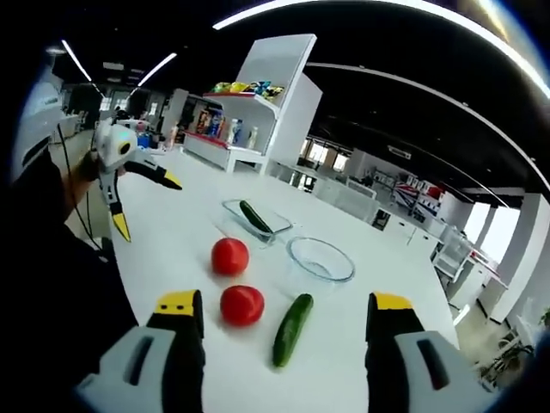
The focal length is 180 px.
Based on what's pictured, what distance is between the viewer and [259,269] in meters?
0.376

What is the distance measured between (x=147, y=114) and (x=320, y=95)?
6.346 metres

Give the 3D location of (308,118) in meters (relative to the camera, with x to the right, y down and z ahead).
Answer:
(0.444, -1.839, 3.412)

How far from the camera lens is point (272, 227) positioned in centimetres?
52.3

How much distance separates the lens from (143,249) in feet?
0.902

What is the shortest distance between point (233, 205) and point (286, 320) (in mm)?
372

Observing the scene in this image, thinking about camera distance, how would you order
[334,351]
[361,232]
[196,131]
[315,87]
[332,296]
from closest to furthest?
[334,351]
[332,296]
[361,232]
[196,131]
[315,87]

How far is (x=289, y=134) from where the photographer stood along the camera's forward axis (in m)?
3.142

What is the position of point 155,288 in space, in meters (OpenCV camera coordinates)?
(-0.214, 0.132, 0.215)

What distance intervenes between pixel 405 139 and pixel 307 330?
17.323 ft

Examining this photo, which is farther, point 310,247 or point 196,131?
point 196,131

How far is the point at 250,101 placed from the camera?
3.538 ft

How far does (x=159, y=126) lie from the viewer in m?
5.390

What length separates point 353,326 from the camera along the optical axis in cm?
28.4

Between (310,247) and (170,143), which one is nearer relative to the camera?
(310,247)

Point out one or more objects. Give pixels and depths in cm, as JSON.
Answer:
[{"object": "white desk", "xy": [180, 232], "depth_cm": 38.4}]

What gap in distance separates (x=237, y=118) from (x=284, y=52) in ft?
2.435

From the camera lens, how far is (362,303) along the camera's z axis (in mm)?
358
